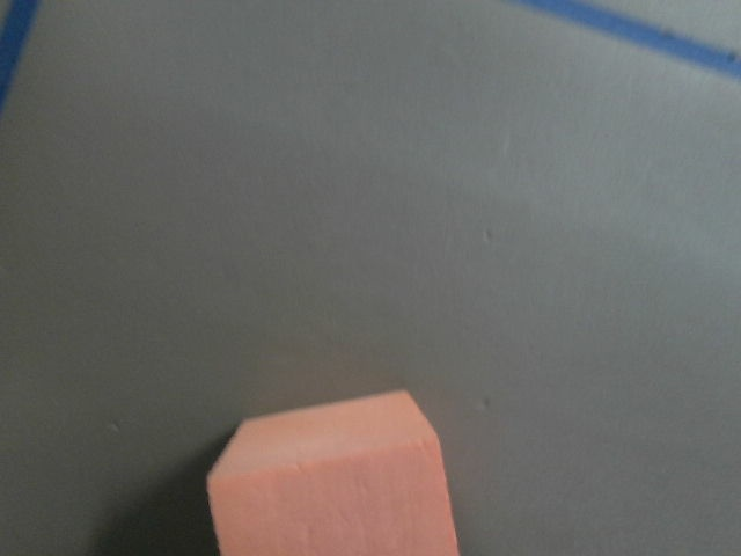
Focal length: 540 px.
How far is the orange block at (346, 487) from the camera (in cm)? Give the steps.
True size ≈ 6.2 cm
Opposite edges: (211, 511), (445, 470)
Size in the image = √((445 - 211)² + (511 - 470)²) = 238 px
Distance from the camera = focal length × true size / size in the image = 540 × 6.2 / 238 = 14.1 cm
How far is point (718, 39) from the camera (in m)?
0.216
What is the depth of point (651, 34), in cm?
21.4
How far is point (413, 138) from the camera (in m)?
0.206
